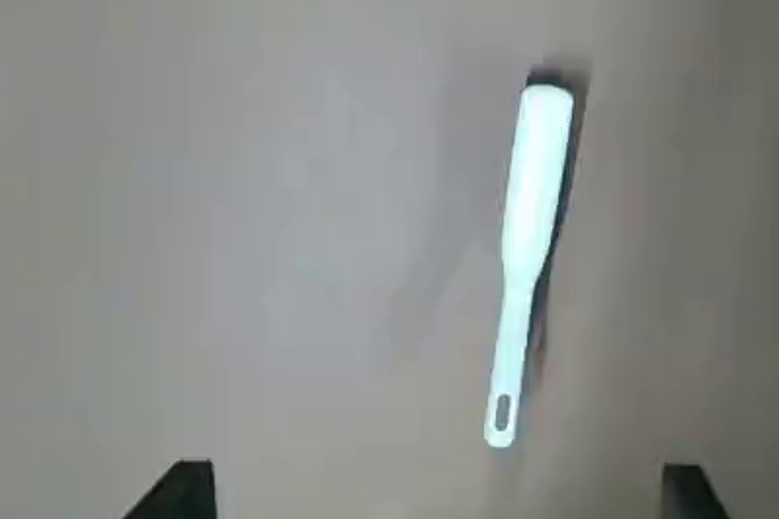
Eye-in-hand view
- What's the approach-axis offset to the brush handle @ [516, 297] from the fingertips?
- 42.5 cm
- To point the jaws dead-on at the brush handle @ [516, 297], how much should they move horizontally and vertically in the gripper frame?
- 2.6 cm to the right, 5.4 cm down
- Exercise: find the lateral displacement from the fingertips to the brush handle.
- 2.6 cm to the right
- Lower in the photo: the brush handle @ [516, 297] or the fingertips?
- the fingertips
